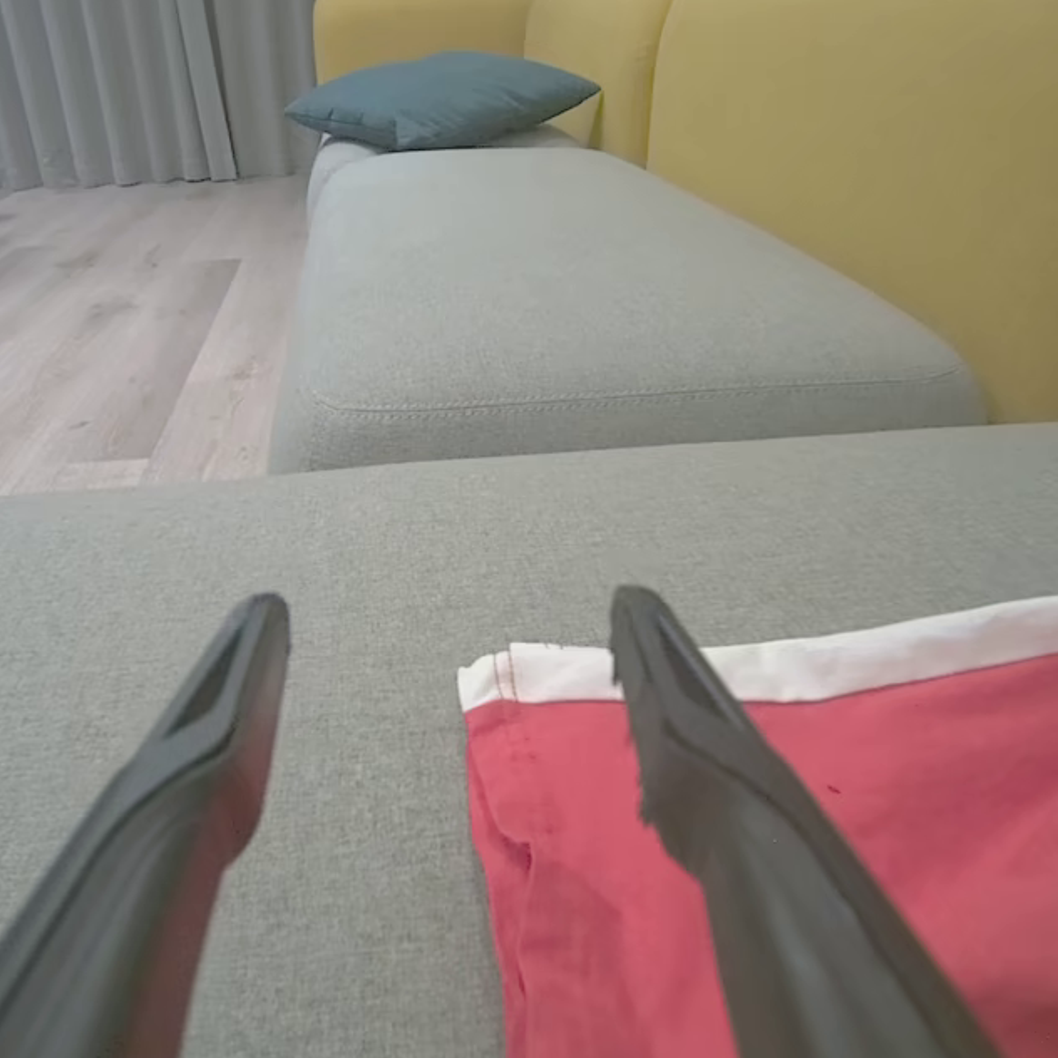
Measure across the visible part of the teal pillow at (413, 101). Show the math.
True size ≈ 63.6 cm
Edge pixels: (288, 107), (592, 94)
Size in pixels = sqrt((592 - 288)^2 + (107 - 94)^2) = 304 px
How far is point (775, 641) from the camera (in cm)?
25.9
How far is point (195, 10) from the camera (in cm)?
311.1
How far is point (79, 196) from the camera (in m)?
3.21
